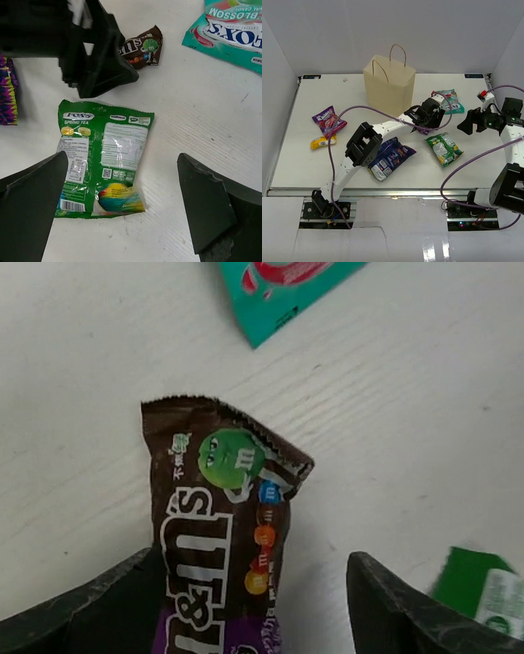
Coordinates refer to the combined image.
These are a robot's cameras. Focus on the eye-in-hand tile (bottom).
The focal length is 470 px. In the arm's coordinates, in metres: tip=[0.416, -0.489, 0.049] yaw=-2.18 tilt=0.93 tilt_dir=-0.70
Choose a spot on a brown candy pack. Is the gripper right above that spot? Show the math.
Brown candy pack: pixel (210, 487)
Spot straight below the gripper: (253, 561)
Offset right in the picture: about -0.014 m
Offset up in the picture: about 0.024 m
Picture right, in the arm's axes = (cos(yaw), sin(yaw)) = (cos(-2.18), sin(-2.18)) = (-0.572, -0.820)
Picture up, in the arm's axes = (-sin(yaw), cos(yaw)) = (0.820, -0.572)
Move = offset right * picture right + offset up * picture up = -0.014 * (-0.572, -0.820) + 0.024 * (0.820, -0.572) = (0.028, -0.002) m
Target = tip + move = (0.416, -0.489) + (0.028, -0.002) = (0.444, -0.491) m
Distance to move = sqrt(0.028^2 + (-0.002)^2) = 0.028 m
Lined up (within 0.02 m)? 0.028 >= 0.02, so no
